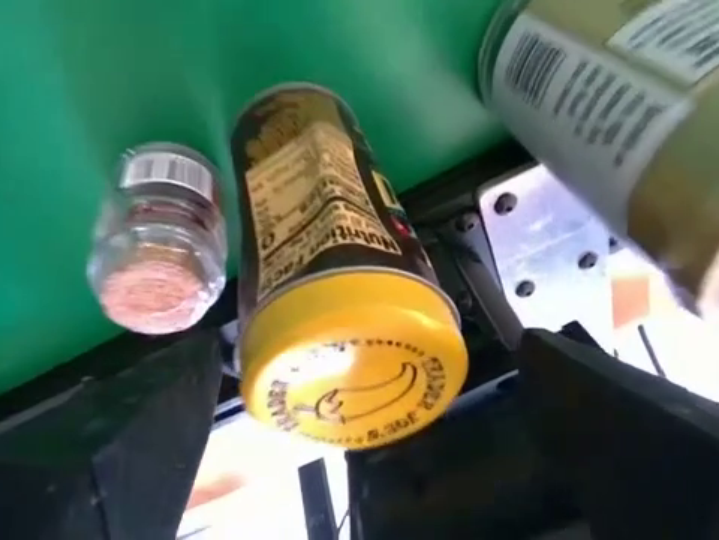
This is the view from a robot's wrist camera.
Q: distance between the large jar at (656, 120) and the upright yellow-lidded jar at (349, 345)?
roughly 8 cm

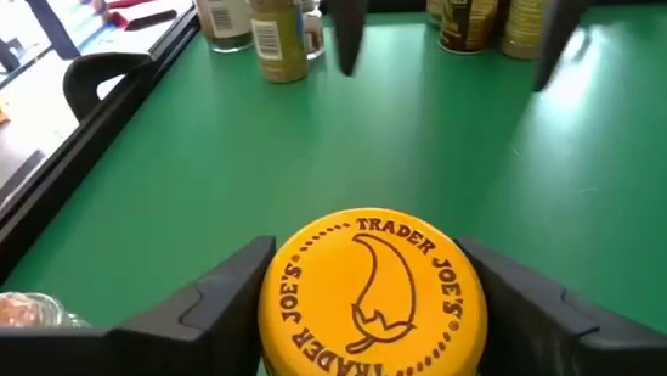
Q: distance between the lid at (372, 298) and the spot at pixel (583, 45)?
roughly 40 cm

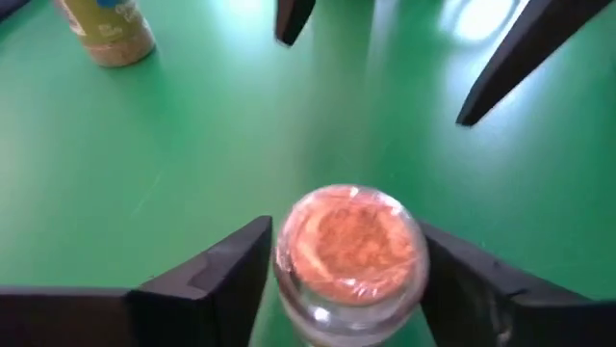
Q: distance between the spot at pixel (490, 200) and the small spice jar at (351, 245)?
roughly 10 cm

